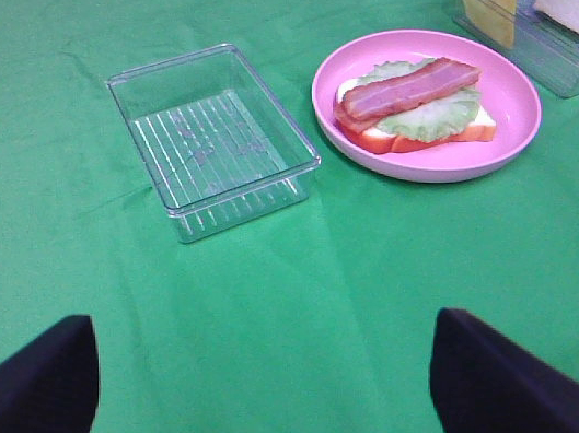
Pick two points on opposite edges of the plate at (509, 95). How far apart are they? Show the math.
Actual span ≈ 20.8 cm
Edges: (313, 106), (540, 106)
Span in the image = 540 − 313 = 227 px
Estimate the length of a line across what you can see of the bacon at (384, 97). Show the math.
Actual span ≈ 13.8 cm
Edges: (337, 118), (465, 64)
Span in the image = √((465 − 337)² + (118 − 64)²) = 139 px
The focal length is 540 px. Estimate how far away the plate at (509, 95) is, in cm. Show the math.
Distance from the camera = focal length × actual span / span in the image = 540 × 20.8 / 227 = 49.5 cm
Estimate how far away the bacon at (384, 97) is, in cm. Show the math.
Distance from the camera = focal length × actual span / span in the image = 540 × 13.8 / 139 = 53.6 cm
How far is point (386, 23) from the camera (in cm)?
65.0
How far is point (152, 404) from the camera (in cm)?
35.9
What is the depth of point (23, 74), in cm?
59.9
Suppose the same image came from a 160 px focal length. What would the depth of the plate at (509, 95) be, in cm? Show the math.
Distance from the camera = focal length × actual span / span in the image = 160 × 20.8 / 227 = 14.7 cm
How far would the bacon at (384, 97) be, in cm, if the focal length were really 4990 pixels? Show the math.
Distance from the camera = focal length × actual span / span in the image = 4990 × 13.8 / 139 = 495.4 cm
